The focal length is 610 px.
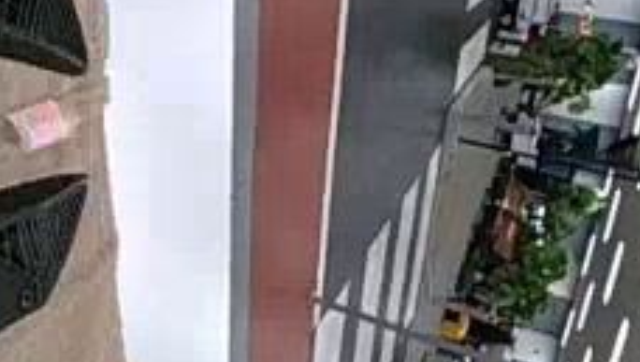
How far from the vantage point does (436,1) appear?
4.964 metres

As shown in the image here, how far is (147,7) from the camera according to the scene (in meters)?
0.364

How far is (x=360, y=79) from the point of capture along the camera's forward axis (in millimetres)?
3641

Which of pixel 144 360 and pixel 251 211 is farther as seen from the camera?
pixel 251 211

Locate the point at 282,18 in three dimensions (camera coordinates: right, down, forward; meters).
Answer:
(-0.158, -0.674, 2.463)

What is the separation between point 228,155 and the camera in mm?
512

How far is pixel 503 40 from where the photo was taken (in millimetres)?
8774

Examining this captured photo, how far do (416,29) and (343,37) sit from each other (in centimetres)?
156.2

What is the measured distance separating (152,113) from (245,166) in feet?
7.071

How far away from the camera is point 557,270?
1038.6 centimetres

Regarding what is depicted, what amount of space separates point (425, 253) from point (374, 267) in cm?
209.5

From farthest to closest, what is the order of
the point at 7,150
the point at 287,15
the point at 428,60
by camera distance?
the point at 428,60, the point at 287,15, the point at 7,150

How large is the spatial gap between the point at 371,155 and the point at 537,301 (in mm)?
6996

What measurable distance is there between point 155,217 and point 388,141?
4.190 m

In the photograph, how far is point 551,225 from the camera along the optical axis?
1108.4cm

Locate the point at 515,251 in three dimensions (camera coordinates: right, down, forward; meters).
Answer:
(3.297, 1.171, 10.608)

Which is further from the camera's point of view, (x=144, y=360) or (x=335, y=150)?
(x=335, y=150)

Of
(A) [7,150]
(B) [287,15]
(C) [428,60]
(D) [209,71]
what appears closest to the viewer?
(A) [7,150]

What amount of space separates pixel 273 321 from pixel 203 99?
9.898ft

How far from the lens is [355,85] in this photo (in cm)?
356.1

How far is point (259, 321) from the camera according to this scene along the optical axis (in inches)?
126.26

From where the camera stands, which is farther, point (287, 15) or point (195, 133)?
point (287, 15)

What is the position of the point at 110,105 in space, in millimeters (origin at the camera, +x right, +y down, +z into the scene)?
(-126, -46, 357)
